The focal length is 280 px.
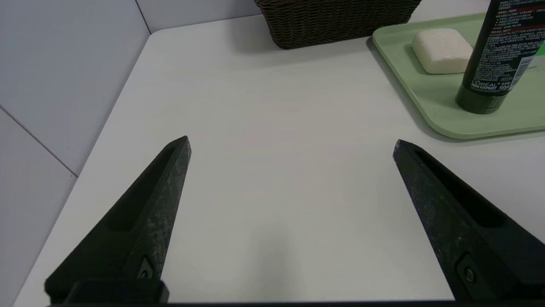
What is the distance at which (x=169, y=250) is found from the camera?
25.7 centimetres

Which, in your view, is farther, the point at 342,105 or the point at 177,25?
the point at 177,25

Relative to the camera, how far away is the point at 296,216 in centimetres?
26.4

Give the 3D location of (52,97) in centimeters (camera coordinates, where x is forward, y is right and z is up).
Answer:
(31.5, -25.5, 6.8)

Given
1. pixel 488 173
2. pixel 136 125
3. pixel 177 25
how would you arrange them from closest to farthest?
pixel 488 173
pixel 136 125
pixel 177 25

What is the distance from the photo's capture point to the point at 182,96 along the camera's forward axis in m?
0.425

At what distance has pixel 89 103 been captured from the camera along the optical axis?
378 millimetres

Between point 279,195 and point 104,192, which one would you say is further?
point 104,192

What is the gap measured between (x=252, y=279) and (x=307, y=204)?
0.087 metres

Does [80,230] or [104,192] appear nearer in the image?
[80,230]

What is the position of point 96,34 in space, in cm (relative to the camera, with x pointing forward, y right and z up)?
(41.4, -26.7, 18.4)

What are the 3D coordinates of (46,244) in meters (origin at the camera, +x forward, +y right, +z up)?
(0.277, -0.231, -0.091)

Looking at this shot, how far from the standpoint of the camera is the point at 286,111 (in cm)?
36.9

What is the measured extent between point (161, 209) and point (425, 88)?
0.381 meters

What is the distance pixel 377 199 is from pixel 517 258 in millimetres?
205

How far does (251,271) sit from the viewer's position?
23.4 cm

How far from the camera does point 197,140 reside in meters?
0.353

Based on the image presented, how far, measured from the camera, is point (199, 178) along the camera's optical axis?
0.310 metres

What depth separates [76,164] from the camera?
0.339 meters

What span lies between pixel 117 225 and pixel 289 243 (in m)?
0.191

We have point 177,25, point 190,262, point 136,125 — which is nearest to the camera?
point 190,262

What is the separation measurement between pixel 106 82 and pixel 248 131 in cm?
25.3

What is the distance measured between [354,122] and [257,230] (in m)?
0.179
